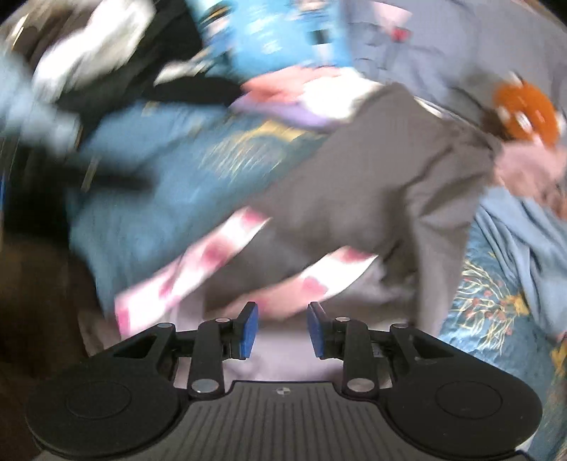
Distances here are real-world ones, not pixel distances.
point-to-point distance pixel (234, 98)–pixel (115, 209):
37.9 centimeters.
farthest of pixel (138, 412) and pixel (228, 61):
Pixel (228, 61).
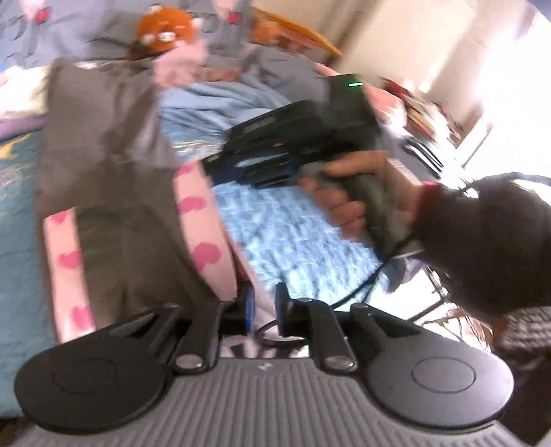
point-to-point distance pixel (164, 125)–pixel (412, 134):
69.3 centimeters.
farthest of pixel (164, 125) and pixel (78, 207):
Pixel (164, 125).
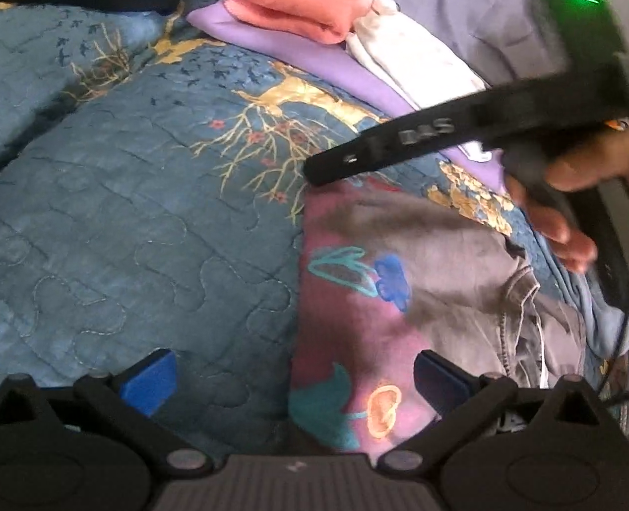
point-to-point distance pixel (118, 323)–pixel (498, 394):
16.6 centimeters.
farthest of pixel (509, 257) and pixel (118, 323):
Pixel (509, 257).
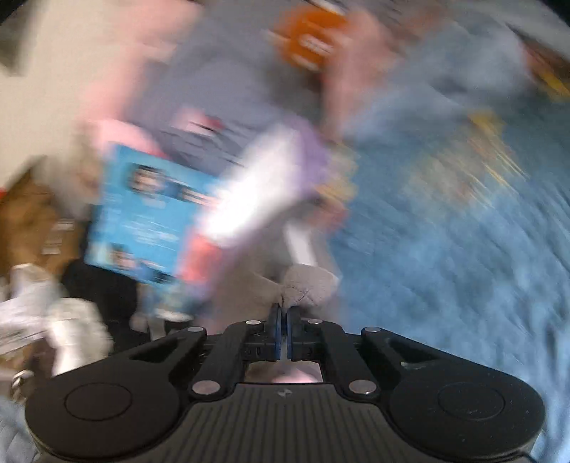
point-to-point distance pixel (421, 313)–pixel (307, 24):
46.2 centimeters.
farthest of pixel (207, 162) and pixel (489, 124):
Pixel (207, 162).
